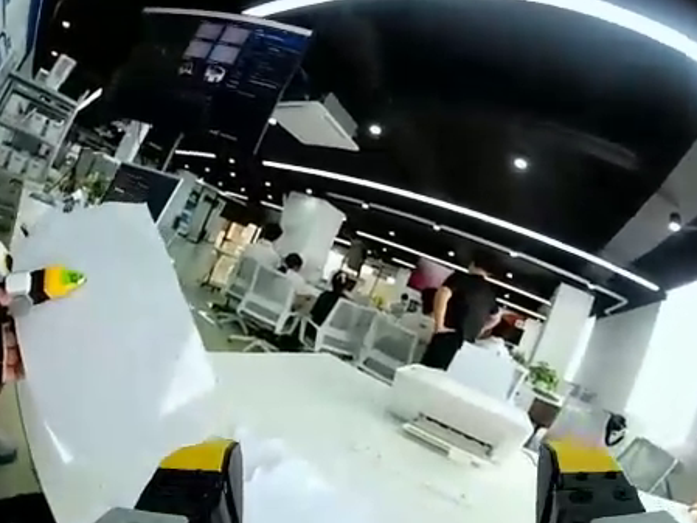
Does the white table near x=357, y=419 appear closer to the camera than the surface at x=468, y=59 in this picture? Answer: yes
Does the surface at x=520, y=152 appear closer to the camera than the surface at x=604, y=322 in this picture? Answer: yes
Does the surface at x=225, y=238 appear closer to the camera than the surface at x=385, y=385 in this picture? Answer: no
